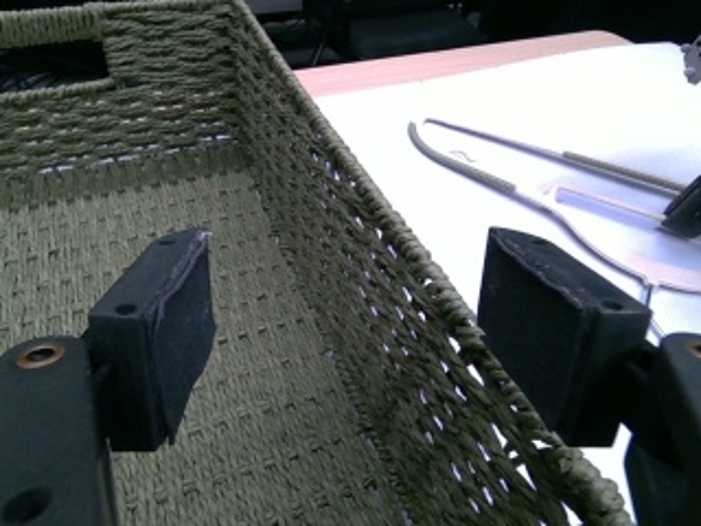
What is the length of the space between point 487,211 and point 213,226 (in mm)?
206

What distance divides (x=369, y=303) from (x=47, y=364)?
150mm

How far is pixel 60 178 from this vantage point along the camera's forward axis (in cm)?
33.9

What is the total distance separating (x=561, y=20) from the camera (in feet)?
3.832

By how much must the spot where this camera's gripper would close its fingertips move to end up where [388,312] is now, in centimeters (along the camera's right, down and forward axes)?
(1.3, 1.2, 7.5)

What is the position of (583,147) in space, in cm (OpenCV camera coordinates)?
(21.4, -10.6, 45.1)

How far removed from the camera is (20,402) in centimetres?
5.9

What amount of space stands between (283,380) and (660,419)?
201 millimetres

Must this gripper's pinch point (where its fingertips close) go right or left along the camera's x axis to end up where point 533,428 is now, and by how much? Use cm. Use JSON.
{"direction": "right", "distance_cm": 4.6}

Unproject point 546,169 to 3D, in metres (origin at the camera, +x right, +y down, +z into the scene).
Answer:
(0.168, -0.080, 0.421)

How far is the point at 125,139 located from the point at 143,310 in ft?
1.064

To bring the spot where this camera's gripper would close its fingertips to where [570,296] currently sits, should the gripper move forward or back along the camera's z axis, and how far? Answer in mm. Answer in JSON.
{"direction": "back", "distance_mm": 33}

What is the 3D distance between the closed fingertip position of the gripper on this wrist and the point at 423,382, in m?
0.074

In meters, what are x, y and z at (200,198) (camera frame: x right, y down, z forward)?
(-0.110, -0.047, 0.342)

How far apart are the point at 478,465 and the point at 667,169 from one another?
0.402m

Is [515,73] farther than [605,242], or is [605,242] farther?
[515,73]

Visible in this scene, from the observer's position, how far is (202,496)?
20.7 cm

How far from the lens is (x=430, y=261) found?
0.159 meters

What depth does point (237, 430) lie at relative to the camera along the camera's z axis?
0.750 ft

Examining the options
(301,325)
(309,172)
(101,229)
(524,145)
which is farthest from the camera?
(524,145)

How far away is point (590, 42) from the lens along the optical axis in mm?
659

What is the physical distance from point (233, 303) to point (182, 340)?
20.0cm

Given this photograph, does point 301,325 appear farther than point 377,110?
No

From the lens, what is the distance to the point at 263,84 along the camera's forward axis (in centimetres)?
28.4

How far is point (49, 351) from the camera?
0.229 ft

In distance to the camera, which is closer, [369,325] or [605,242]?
[369,325]

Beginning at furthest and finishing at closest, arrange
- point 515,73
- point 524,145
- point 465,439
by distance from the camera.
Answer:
point 515,73 → point 524,145 → point 465,439
